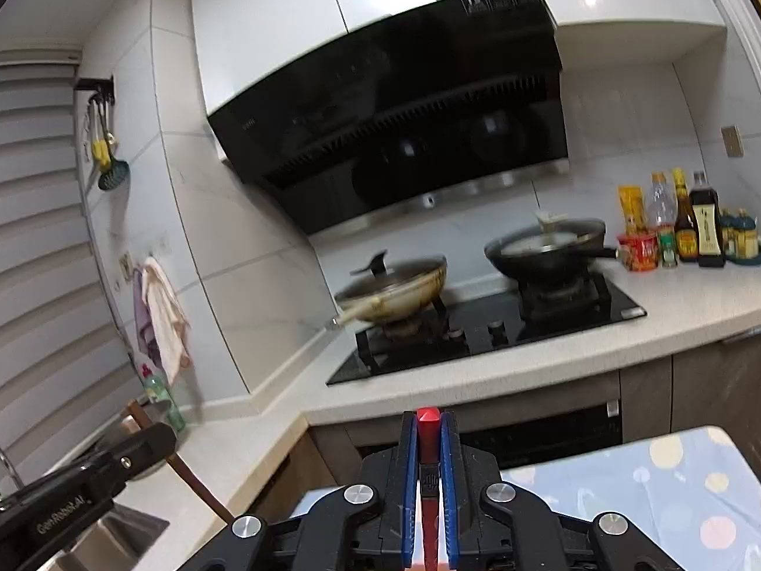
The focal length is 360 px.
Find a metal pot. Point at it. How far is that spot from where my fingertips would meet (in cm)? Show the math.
Where the fingertips would meet: at (432, 433), depth ≈ 12.9 cm
Metal pot: at (390, 293), depth ≈ 85.0 cm
Ahead = object depth - fingertip depth = 85.0 - 12.9 = 72.1 cm
Right of the fingertips ≈ -9.4 cm
Down from the fingertips ≈ -13.3 cm
Total distance = √(ahead² + right² + down²) = √(72.1² + (-9.4)² + (-13.3)²) = 73.9 cm
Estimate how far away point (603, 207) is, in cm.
102.8
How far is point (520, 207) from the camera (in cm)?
108.0
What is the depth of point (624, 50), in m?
0.783
